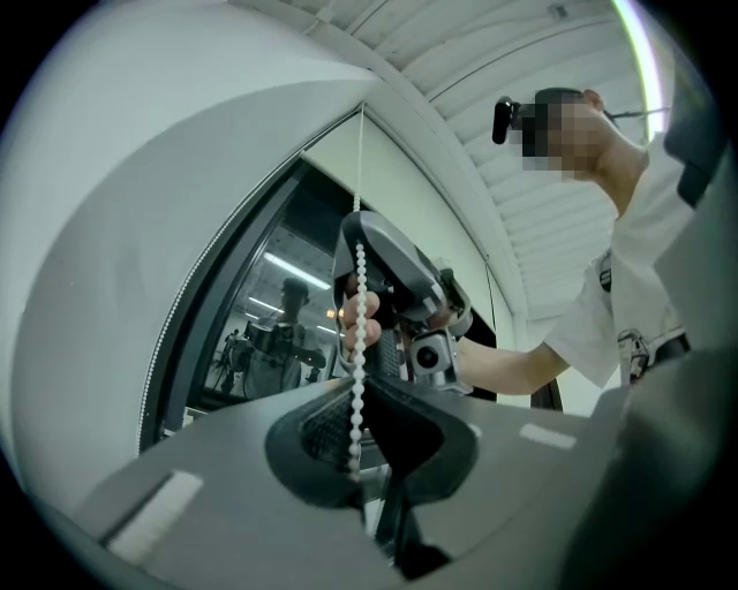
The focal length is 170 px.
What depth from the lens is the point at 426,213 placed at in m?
0.806

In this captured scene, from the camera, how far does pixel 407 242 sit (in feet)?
0.389

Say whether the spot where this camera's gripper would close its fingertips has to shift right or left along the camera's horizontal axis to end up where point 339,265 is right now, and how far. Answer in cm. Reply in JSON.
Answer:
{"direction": "left", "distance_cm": 2.7}

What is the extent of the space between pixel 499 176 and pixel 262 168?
1.687 meters

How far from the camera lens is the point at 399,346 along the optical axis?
0.457 feet

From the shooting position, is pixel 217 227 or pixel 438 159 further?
pixel 438 159

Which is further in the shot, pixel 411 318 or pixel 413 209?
pixel 413 209

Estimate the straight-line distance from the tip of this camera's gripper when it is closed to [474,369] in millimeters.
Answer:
186

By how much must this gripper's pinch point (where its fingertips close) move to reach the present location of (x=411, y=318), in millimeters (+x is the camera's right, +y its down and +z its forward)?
(30, -30, 44)

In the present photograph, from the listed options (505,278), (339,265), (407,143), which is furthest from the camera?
(505,278)

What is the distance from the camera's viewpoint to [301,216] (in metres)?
0.392

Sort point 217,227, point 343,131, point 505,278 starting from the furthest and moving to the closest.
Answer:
point 505,278
point 343,131
point 217,227

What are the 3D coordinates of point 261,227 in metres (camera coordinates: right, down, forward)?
(-0.206, -0.124, 0.291)

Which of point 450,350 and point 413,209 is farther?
point 413,209

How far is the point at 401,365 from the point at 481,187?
162.3 centimetres

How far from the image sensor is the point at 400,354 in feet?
0.447

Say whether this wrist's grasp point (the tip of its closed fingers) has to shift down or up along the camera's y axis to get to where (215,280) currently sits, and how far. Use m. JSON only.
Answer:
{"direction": "up", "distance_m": 0.072}

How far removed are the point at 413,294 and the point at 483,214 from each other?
1575mm

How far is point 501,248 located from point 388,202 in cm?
153.9

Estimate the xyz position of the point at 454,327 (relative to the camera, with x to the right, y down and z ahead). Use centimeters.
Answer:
(7.2, 3.0, 13.7)

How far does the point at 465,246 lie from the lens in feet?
3.816

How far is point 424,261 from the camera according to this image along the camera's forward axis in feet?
0.430

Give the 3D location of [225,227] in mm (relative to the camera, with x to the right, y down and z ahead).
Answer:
(-234, -106, 227)

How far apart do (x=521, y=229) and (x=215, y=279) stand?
2.304 m

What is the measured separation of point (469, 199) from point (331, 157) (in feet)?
3.839

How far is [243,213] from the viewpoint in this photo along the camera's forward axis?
25.5 centimetres

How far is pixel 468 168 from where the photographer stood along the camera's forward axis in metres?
1.020
